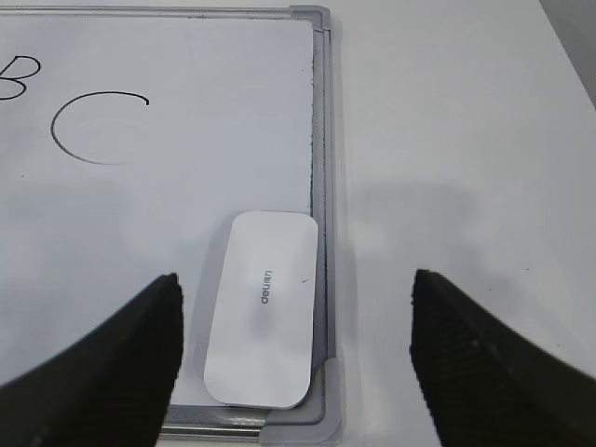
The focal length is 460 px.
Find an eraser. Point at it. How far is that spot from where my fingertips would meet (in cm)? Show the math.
Where the fingertips would meet: at (295, 302), depth ≈ 12.1 cm
Eraser: at (262, 308), depth ≈ 27.8 cm
Forward = object depth − fingertip depth = 27.8 − 12.1 = 15.7 cm
Right of the fingertips ≈ -2.2 cm
Down from the fingertips ≈ 3.7 cm
Distance = √(forward² + right² + down²) = √(15.7² + (-2.2)² + 3.7²) = 16.3 cm
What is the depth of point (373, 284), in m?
0.33
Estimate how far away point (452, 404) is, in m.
0.10
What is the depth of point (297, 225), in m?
0.32
